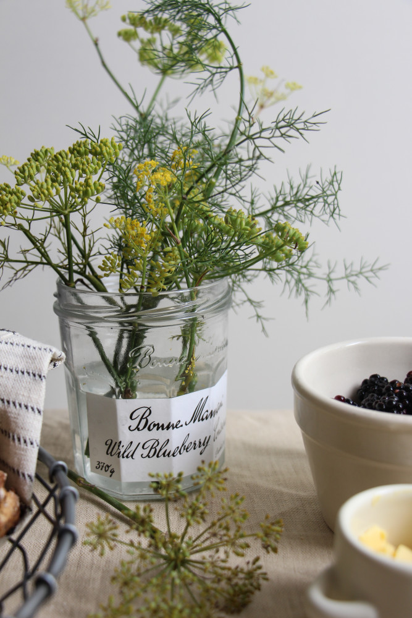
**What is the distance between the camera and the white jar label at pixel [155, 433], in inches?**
16.4 in

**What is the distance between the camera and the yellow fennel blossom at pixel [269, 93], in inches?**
17.2 in

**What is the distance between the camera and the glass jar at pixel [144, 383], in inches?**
16.6 in

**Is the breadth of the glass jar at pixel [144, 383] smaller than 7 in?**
Yes

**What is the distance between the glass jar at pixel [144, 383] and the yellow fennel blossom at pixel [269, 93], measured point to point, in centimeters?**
15.8 cm

